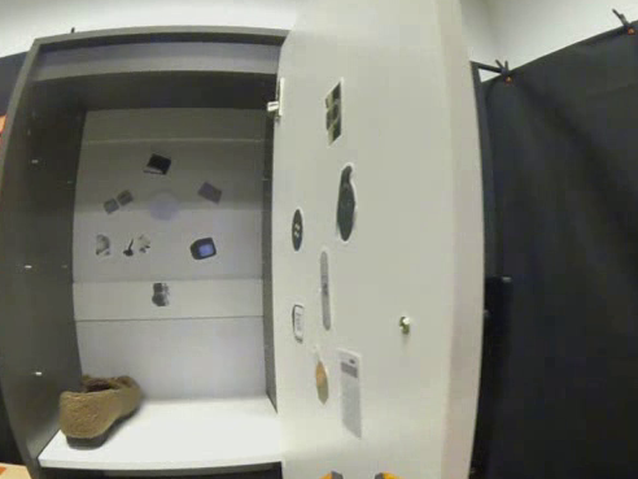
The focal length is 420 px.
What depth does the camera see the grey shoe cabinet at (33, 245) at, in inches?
18.7 inches.
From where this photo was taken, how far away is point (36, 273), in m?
0.485 meters.
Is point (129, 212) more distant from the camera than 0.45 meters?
Yes.
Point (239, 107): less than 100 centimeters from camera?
Yes.
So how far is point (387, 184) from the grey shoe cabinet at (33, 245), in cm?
50.0 centimeters.
